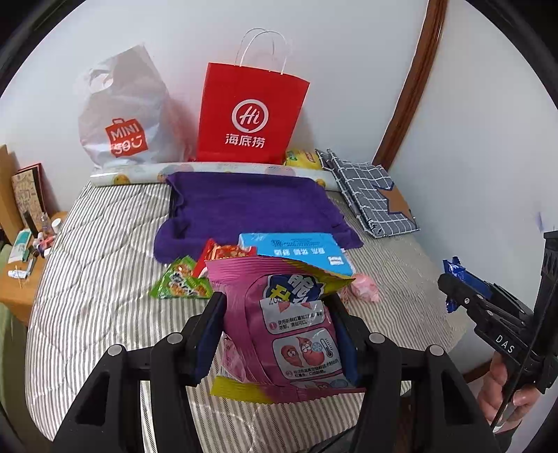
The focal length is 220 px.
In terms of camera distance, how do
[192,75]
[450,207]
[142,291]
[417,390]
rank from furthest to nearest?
[450,207], [192,75], [142,291], [417,390]

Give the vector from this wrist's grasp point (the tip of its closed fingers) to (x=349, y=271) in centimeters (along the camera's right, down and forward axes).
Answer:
(11.0, 0.9, 17.0)

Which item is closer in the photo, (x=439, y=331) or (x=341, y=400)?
(x=341, y=400)

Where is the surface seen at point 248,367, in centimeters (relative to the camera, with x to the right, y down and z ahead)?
(-1.2, 5.7, 8.5)

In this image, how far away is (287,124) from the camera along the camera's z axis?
46.3 cm

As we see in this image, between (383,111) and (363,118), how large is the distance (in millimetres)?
104

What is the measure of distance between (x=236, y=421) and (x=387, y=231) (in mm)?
506

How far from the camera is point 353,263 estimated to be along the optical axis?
401mm

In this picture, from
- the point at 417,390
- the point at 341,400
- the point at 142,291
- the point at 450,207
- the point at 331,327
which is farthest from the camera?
the point at 450,207

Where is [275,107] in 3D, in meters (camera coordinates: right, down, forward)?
(0.000, -0.310, 0.424)

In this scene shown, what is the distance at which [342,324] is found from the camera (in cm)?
8.2

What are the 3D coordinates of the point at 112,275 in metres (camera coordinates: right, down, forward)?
(-0.239, 0.048, 0.246)

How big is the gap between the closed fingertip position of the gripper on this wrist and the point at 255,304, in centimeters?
4.3

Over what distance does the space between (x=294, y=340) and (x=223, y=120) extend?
0.482 meters

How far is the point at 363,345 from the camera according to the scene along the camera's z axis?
0.225ft

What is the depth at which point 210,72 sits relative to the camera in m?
0.324

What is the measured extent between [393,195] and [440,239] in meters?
0.226

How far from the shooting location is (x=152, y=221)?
0.341 meters

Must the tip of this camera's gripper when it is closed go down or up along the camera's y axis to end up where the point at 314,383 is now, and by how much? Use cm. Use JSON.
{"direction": "down", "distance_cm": 2.6}

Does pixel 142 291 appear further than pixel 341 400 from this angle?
Yes

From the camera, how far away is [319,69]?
18.51 inches

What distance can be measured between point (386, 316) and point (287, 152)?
490 millimetres

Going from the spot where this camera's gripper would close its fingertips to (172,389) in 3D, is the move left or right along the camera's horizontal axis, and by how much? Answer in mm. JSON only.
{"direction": "left", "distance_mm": 30}

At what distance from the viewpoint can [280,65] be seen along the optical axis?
1.444 feet

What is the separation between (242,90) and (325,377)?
498 millimetres

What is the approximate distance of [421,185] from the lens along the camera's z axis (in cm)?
61.9

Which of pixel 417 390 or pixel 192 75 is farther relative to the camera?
pixel 192 75
